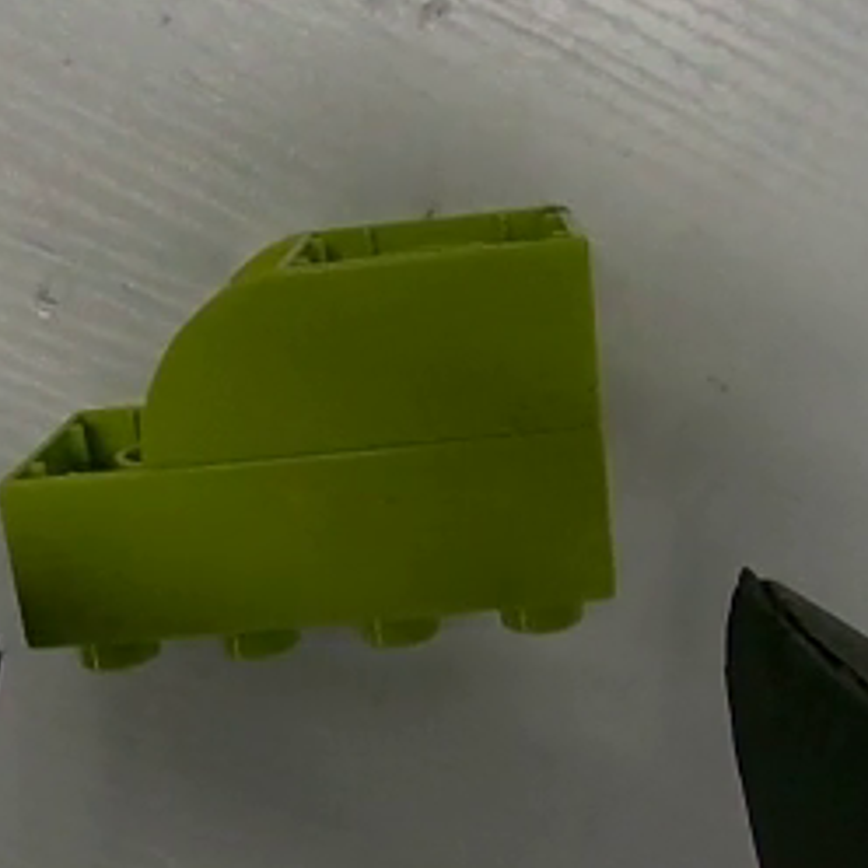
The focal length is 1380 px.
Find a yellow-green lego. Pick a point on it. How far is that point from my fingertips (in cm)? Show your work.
Where the fingertips would meet: pixel (356, 610), depth ≈ 14.9 cm
Yellow-green lego: pixel (362, 446), depth ≈ 14.1 cm
Ahead = object depth − fingertip depth = 14.1 − 14.9 = -0.8 cm
Right of the fingertips ≈ 0.1 cm
Down from the fingertips ≈ -1.8 cm
Distance = √(ahead² + right² + down²) = √((-0.8)² + 0.1² + (-1.8)²) = 2.0 cm
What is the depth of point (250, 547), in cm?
14.5
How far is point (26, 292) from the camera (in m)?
0.170
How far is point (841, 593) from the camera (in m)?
0.178
